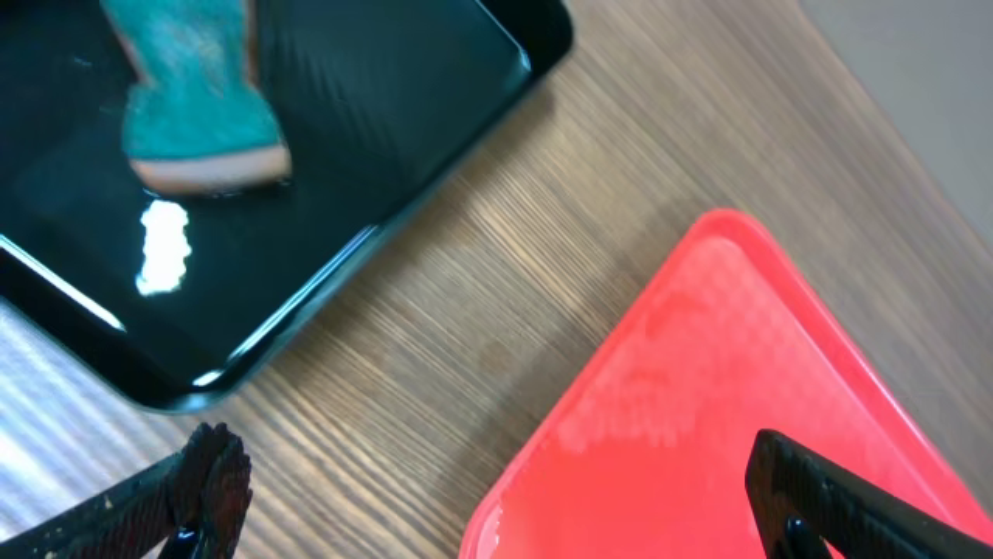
end effector to the red tray @ (730, 359) axial:
20 centimetres
end effector to the black tray @ (397, 75) axial:
22 centimetres
gripper lateral delta to the red tray @ (730, 359):
right: 15 centimetres
the black tray @ (397, 75) side relative to gripper (left/right):
left
EE vertical move in image to aim at the black tray @ (397, 75):
up
